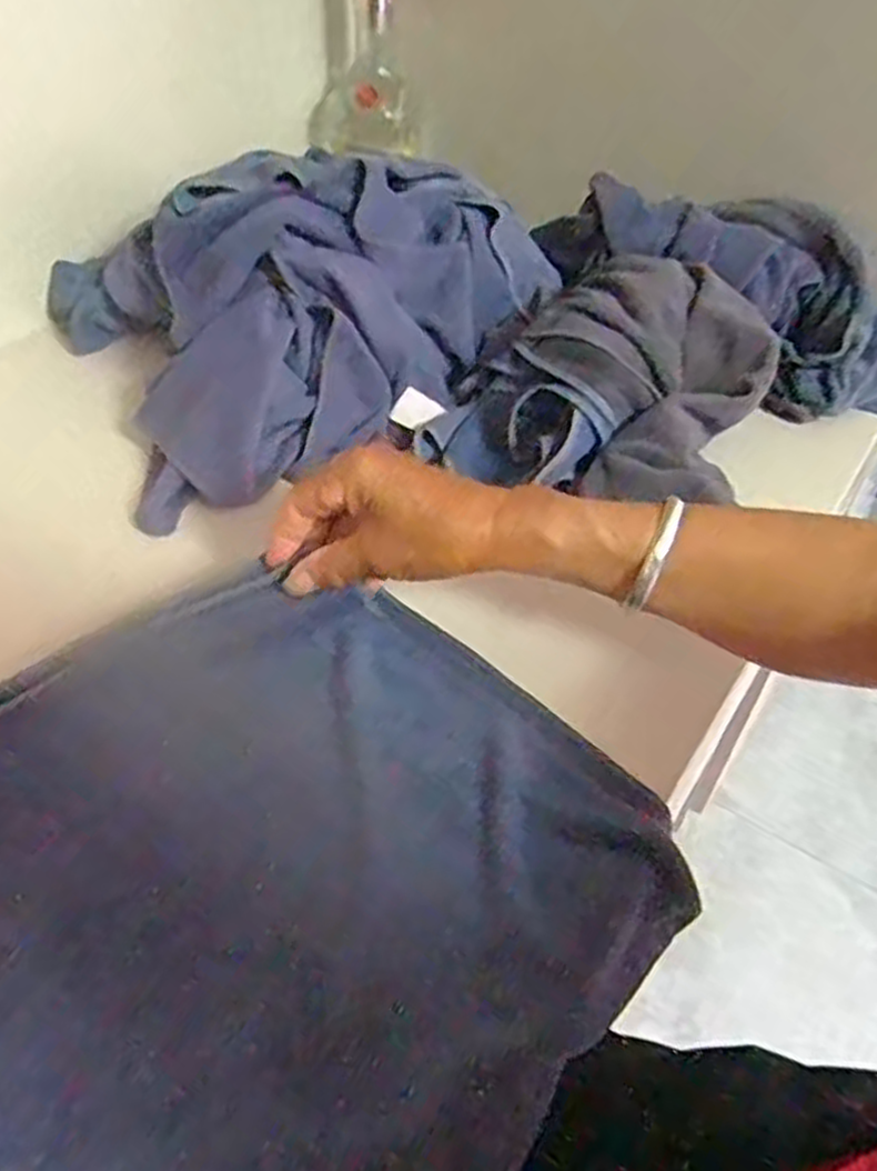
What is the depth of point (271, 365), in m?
0.542
